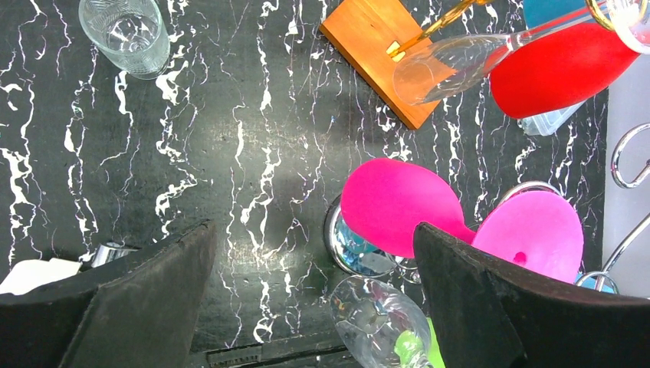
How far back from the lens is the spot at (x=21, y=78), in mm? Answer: The depth is 369 mm.
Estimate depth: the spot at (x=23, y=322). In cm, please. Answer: Roughly 5 cm from the viewpoint.
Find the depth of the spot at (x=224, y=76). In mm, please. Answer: I'd estimate 439 mm.
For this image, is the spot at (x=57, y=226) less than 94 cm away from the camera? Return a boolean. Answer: true
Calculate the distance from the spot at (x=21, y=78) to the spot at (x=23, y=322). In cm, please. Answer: About 45 cm.
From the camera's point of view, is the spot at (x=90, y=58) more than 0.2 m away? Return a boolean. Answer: true
